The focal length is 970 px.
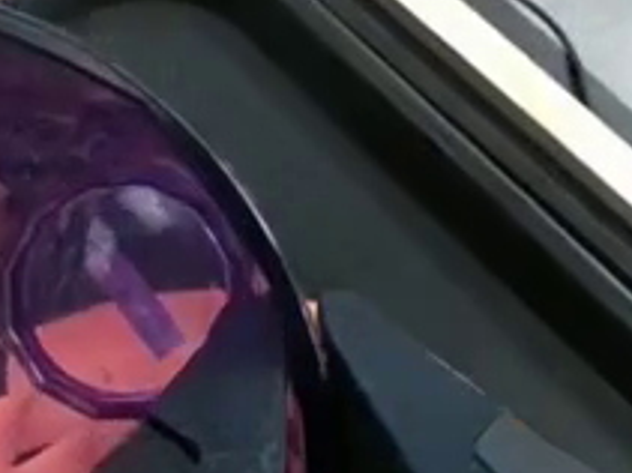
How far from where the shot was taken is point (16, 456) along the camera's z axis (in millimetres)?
114

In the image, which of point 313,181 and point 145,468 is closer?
point 145,468

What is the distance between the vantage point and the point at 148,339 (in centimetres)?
11.4

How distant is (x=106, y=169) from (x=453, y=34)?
0.861ft

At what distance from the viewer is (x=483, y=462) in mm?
71

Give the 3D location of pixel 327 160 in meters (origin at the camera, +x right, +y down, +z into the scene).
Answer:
(0.003, -0.028, 0.352)

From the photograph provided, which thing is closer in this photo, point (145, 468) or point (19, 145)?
point (145, 468)

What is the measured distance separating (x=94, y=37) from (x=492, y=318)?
17.6cm

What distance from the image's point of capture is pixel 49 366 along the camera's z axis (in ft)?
0.379

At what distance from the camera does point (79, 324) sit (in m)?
0.115

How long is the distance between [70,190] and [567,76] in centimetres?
68.5

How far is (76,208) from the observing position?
0.113 metres

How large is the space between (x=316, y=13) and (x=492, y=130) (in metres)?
0.074

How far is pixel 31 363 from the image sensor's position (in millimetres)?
115

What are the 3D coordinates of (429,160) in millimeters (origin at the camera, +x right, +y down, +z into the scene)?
(38, -27, 341)

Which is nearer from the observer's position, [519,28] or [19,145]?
[19,145]

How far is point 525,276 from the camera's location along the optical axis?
1.121 ft

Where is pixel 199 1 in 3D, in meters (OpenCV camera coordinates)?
(-0.044, -0.088, 0.357)

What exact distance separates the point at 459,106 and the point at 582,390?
0.342ft

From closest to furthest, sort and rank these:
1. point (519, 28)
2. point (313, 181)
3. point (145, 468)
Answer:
point (145, 468) → point (313, 181) → point (519, 28)

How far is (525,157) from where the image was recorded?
34.2 cm

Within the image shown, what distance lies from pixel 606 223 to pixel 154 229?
255mm

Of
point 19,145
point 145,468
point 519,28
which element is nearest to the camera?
point 145,468
